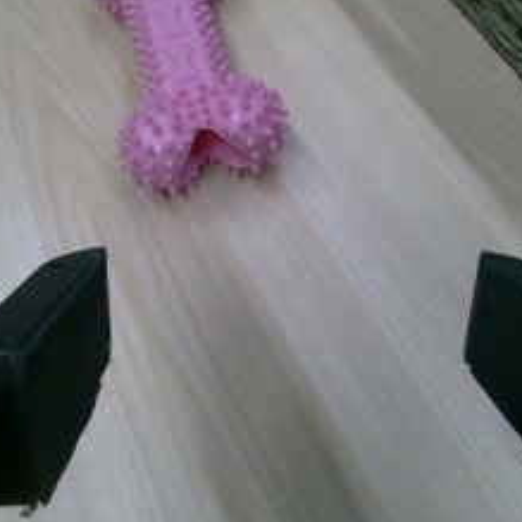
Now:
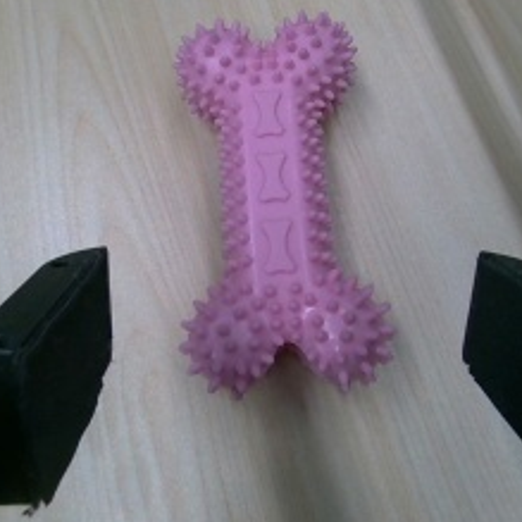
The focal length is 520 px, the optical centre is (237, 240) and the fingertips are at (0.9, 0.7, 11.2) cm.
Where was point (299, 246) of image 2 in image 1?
[200, 60]
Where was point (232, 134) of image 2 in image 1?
[135, 4]
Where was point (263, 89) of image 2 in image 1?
out of view
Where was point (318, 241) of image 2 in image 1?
[214, 58]
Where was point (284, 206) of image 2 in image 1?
[184, 37]
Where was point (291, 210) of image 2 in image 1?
[190, 39]
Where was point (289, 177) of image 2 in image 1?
[184, 18]
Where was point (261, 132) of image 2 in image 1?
out of view
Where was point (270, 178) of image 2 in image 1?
[170, 21]
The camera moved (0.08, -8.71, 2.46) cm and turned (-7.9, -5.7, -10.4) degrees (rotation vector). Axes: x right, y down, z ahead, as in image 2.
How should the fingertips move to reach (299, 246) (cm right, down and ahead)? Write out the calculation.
Same point in image 1: (200, 60)
Lens distortion: small
With the camera's turn undone = (200, 60) rotated by (7.9, 5.7, 10.4) degrees = (293, -24)
Parallax in y = -24 - 246 = -270 px
Pixels from centre = -24 - 240 = -264 px
Depth = (focal length * move down - pixels from centre * move ahead) / parallax = (520 * (-8.71) - (-264) * 2.46) / (-270) = (-4529.2 - (-649.44)) / (-270) = -3879.76 / (-270) = 14.4 cm
Right of the camera = (x - centre x) * depth / focal length = (299 - 237) * 14.4 / 520 = 1.7 cm
Down from the camera = (y - centre y) * depth / focal length = (246 - 240) * 14.4 / 520 = 0.2 cm
Offset = (right, down, depth) - fingertips = (1.7, 0.2, 14.4) - (0.9, 0.7, 11.2) = (0.8, -0.5, 3.2) cm
Between the fingers? no
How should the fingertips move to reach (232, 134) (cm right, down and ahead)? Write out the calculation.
Same point in image 1: (135, 4)
Lens distortion: small
With the camera's turn undone = (135, 4) rotated by (7.9, 5.7, 10.4) degrees = (236, -97)
Parallax in y = -97 - 134 = -231 px
Pixels from centre = -97 - 240 = -337 px
Depth = (focal length * move down - pixels from centre * move ahead) / parallax = (520 * (-8.71) - (-337) * 2.46) / (-231) = (-4529.2 - (-829.02)) / (-231) = -3700.18 / (-231) = 16.0 cm
Right of the camera = (x - centre x) * depth / focal length = (232 - 237) * 16.0 / 520 = -0.2 cm
Down from the camera = (y - centre y) * depth / focal length = (134 - 240) * 16.0 / 520 = -3.3 cm
Offset = (right, down, depth) - fingertips = (-0.2, -3.3, 16.0) - (0.9, 0.7, 11.2) = (-1.1, -4.0, 4.8) cm
Between the fingers? no
